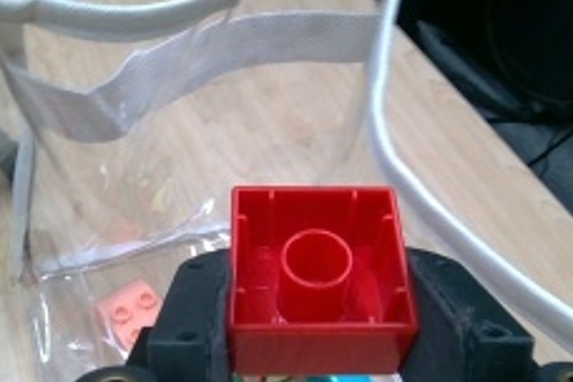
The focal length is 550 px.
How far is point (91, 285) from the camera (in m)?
0.331
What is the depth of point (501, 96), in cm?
162.1
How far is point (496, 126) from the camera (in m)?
1.598
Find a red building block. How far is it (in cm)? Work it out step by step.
Location: (320, 307)
Opposite edges: (322, 189), (322, 373)
Apparent size = 373 - 189 = 184 px
Actual size ~ 3.4 cm
Depth = focal length * actual size / apparent size = 550 * 3.4 / 184 = 10.2 cm
